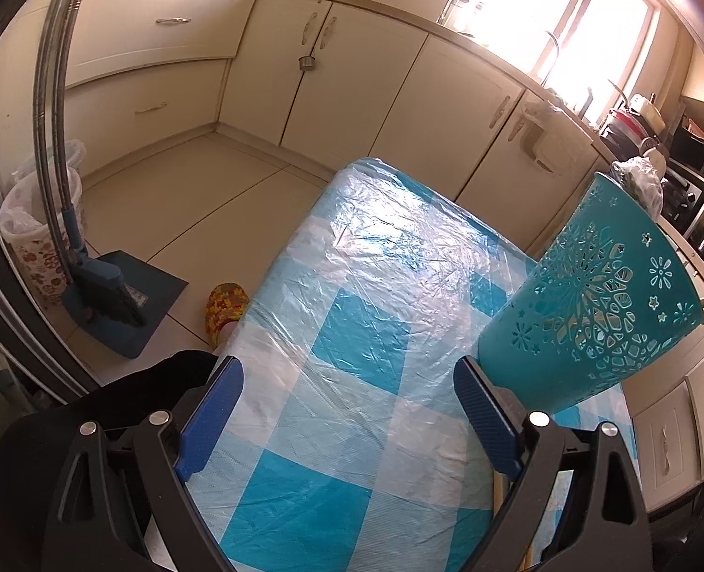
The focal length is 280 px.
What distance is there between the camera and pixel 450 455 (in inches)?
5.33

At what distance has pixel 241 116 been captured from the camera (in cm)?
101.6

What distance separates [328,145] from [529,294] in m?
1.039

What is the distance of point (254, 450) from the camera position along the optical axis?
0.102 meters

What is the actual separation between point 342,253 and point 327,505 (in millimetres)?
163

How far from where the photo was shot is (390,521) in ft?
0.326

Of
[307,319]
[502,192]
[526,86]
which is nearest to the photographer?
[307,319]

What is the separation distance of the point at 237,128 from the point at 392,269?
1.220 metres

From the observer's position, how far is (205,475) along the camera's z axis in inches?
3.34

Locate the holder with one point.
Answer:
(593,295)

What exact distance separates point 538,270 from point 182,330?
0.624 meters

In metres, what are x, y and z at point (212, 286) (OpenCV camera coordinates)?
(-0.339, 0.002, 0.632)

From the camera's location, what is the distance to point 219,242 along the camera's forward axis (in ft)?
2.376

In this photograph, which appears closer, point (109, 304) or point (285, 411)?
point (285, 411)

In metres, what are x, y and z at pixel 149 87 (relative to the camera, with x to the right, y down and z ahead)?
(-0.671, -0.660, 0.583)

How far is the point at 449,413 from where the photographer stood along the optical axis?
155mm

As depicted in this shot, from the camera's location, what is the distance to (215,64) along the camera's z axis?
2.546 ft

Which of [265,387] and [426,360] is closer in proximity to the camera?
[265,387]

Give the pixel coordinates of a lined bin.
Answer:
[40,240]
